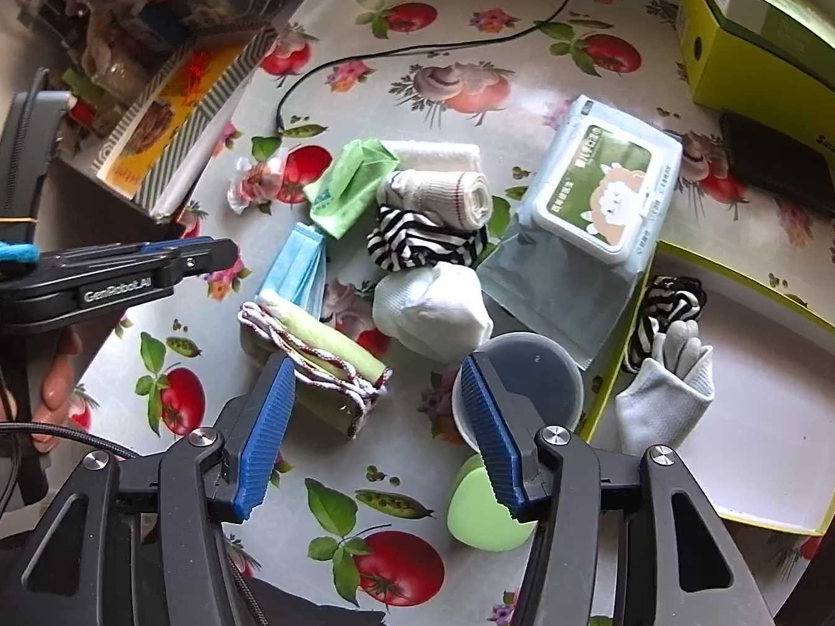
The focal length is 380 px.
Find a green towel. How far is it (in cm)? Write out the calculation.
Pixel: (339, 196)
Edges: (313, 221), (385, 147)
Size in the image = √((385 - 313)² + (221 - 147)²) = 103 px
Physical size ≈ 8.4 cm
Distance = focal length · physical size / size in the image = 380 · 8.4 / 103 = 31.0 cm
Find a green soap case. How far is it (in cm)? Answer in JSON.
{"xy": [480, 523], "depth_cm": 15.9}
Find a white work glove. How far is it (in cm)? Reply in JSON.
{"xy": [670, 394], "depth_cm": 15.5}
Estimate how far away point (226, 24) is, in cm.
52.0
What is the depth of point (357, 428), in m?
0.239
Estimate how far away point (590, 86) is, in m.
0.295
